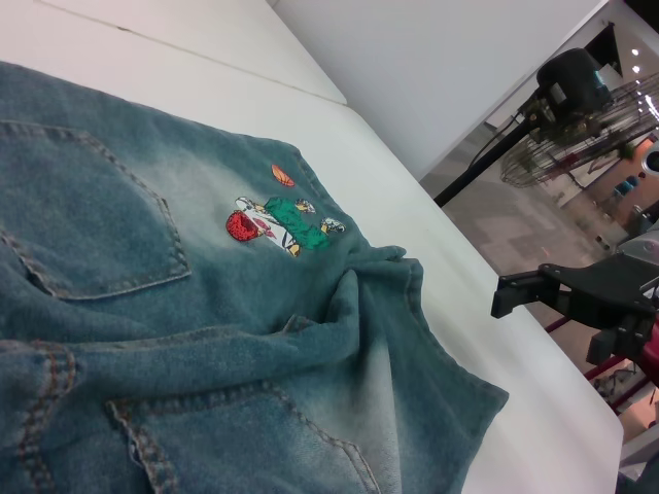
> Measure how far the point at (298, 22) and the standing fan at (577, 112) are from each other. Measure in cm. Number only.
102.5
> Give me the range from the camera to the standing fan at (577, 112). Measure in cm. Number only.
178.9
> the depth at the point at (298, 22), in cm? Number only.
110.2
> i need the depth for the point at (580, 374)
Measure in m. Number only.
0.845
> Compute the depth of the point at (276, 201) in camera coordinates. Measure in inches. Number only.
17.8
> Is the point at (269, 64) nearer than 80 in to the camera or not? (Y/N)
Y
